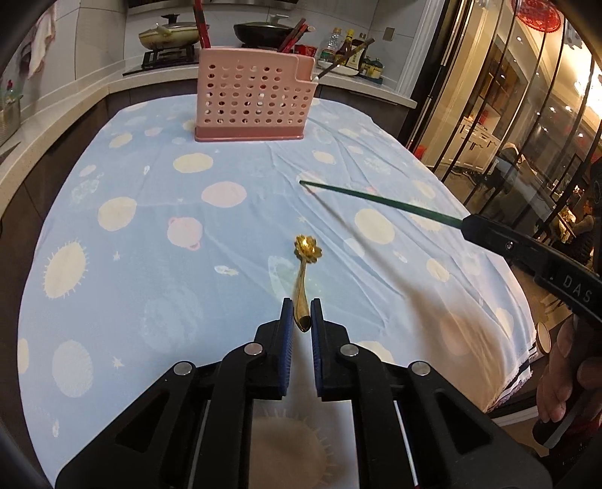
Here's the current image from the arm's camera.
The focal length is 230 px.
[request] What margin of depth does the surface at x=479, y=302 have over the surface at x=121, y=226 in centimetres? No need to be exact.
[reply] 4 cm farther.
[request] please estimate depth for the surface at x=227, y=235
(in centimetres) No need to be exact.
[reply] Depth: 20 cm.
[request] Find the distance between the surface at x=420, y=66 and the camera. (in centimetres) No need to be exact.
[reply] That's 79 cm.
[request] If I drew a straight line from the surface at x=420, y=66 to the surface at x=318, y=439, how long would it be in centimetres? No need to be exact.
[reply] The distance is about 135 cm.
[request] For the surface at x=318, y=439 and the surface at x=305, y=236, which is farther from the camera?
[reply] The surface at x=305, y=236 is more distant.
